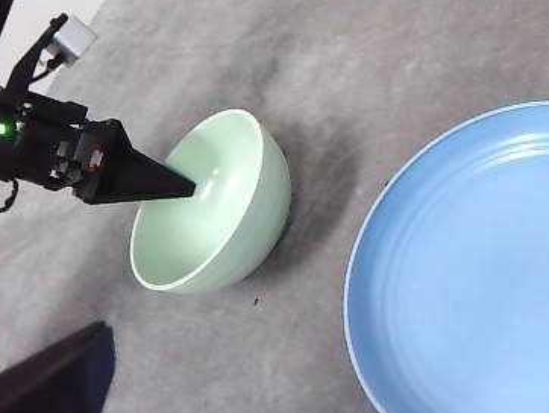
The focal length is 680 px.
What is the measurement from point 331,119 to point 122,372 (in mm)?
244

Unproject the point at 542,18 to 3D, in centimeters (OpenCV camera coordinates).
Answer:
(17.5, -12.3, 42.7)

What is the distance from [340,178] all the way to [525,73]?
0.473 feet

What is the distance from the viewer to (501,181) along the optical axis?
38.5 centimetres

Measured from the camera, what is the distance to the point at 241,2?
676 mm

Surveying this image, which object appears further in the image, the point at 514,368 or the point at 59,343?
the point at 514,368

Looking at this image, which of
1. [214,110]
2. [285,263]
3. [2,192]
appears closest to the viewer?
[285,263]

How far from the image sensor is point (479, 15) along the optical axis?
464mm

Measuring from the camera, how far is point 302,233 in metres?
0.478

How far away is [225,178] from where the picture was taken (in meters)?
0.535

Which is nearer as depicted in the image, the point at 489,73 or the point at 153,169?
the point at 489,73

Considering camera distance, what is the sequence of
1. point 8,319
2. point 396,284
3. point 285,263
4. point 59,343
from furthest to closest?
point 8,319 → point 285,263 → point 396,284 → point 59,343

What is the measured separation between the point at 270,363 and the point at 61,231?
321 mm

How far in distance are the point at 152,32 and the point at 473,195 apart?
48.4 centimetres

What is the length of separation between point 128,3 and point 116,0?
0.035 metres

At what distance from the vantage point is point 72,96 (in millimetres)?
811

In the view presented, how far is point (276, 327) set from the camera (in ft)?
1.494

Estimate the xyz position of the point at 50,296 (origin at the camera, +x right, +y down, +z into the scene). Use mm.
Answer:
(-196, 79, 643)

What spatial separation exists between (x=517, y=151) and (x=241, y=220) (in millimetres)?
174

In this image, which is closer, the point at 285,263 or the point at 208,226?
the point at 285,263

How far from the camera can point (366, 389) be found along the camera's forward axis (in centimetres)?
35.8

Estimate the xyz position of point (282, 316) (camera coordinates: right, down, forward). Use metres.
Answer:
(0.006, 0.072, 0.456)

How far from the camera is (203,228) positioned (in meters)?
0.529
